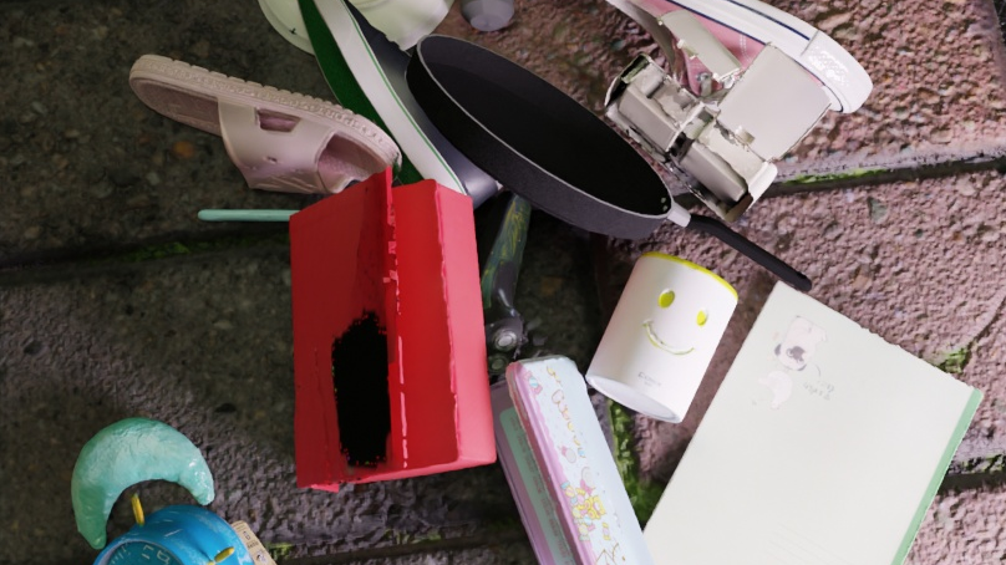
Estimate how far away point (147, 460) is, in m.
0.853
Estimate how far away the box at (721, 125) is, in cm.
85.6
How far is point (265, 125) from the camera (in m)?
0.876
